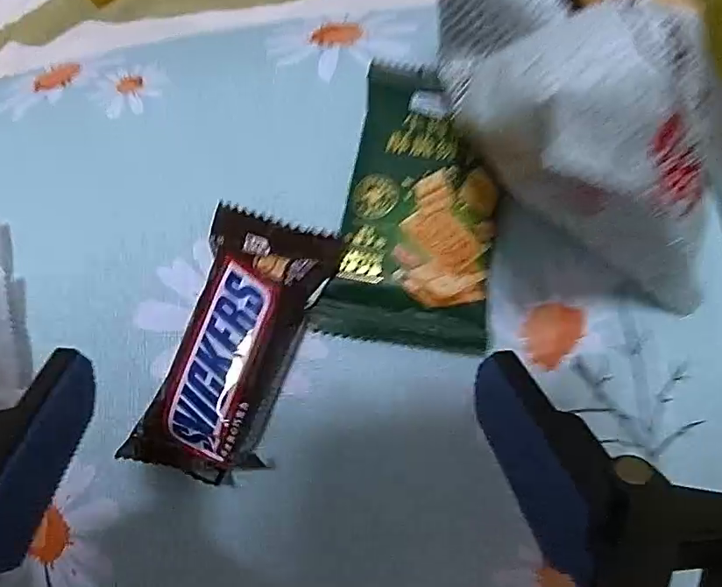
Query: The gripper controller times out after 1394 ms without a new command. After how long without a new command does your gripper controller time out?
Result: It times out after 1394 ms.
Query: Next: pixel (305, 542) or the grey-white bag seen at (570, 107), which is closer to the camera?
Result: the grey-white bag seen at (570, 107)
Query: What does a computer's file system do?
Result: It organises how files are stored, named and found on a storage device.
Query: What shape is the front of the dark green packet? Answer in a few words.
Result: Roughly rectangular
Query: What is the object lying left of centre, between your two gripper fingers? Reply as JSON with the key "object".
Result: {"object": "Snickers bar"}
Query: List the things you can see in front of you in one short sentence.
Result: I can see a Snickers bar, a green cracker packet, a whitish bag with red markings, and a light blue cloth with a daisy print.
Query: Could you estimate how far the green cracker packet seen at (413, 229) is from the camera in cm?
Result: 16.1 centimetres
